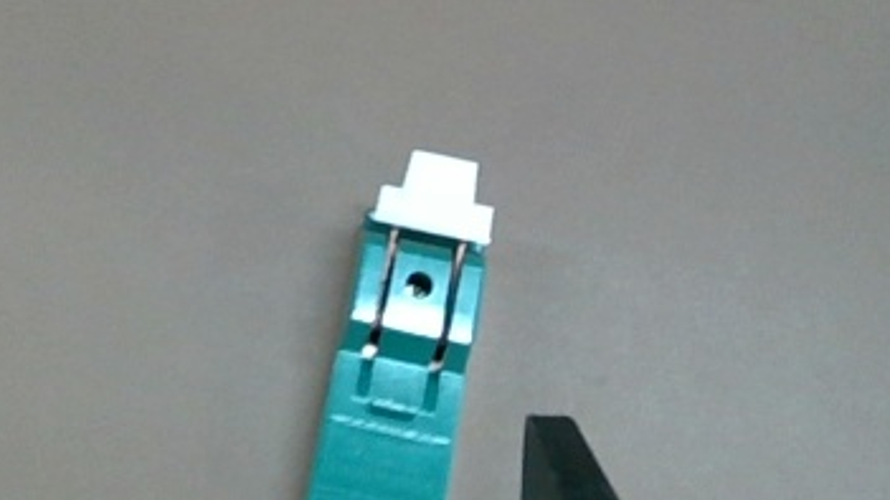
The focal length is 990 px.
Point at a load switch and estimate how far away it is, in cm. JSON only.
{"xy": [399, 414], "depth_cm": 31.4}
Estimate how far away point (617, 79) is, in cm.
39.5
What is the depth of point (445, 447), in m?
0.312
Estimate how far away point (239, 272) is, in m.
0.362
